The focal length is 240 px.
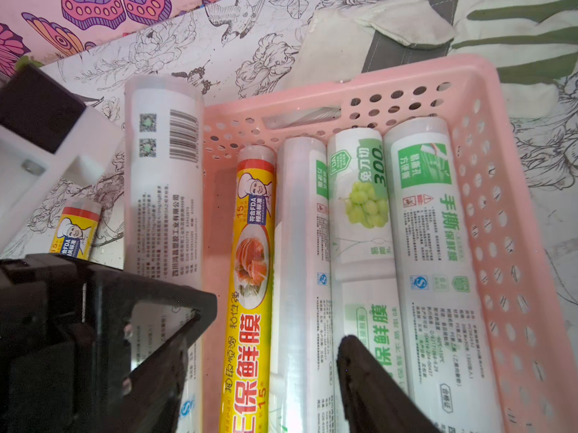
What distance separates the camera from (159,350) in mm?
99

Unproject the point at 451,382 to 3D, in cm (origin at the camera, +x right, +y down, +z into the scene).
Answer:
(9.4, 9.1, 15.6)

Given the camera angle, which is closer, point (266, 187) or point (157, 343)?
point (157, 343)

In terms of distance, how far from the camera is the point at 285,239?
0.674ft

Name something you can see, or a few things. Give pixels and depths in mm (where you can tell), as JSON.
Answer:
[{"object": "whitish roll", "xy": [164, 188], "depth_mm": 125}, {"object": "clear roll", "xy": [298, 244]}, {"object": "yellow roll", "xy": [253, 262], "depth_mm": 210}]

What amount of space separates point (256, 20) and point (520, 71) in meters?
0.313

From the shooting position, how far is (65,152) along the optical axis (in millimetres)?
89

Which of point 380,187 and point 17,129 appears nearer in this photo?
point 17,129

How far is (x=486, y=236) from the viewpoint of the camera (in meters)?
0.171

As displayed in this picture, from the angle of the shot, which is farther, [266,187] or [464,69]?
[266,187]

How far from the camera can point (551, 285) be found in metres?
0.132

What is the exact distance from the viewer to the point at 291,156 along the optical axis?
221 mm

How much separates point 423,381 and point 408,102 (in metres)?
0.182

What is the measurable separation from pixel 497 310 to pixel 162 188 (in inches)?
8.17

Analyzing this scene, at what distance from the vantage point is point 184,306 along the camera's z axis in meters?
0.122

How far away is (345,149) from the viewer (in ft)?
0.694

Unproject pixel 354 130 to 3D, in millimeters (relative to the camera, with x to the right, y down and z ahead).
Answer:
(54, -69, 213)

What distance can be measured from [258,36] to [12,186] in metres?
0.350
